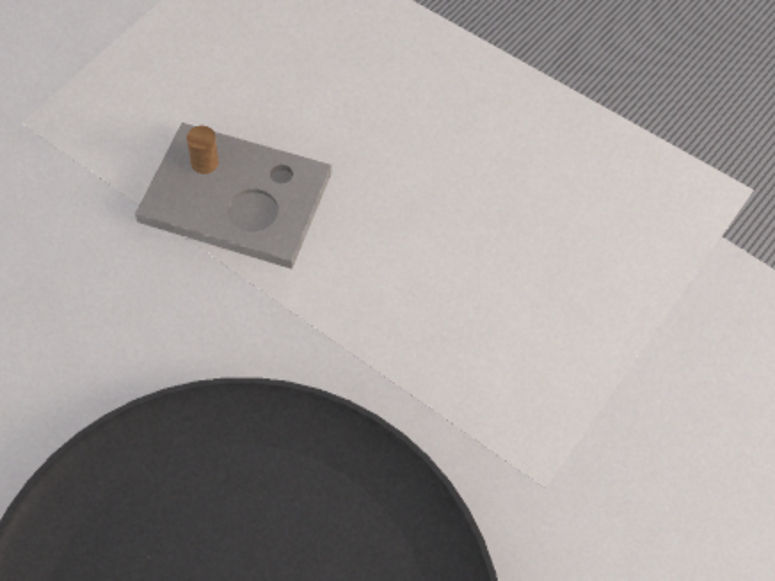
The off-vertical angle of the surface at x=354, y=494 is 89°.
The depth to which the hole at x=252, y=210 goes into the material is 0.4 cm.
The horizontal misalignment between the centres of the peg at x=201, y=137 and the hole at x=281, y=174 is 5.1 cm.
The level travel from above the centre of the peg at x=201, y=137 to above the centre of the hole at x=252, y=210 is 4.9 cm.
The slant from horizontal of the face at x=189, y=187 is 0°.
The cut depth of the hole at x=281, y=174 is 0.6 cm.
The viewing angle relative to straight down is 29°.
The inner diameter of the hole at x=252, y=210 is 3.2 cm.
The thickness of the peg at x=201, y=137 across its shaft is 1.8 cm.
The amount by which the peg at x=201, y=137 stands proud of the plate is 2.8 cm.
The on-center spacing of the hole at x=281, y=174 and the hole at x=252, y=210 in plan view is 3.3 cm.
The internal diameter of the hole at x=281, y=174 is 1.5 cm.
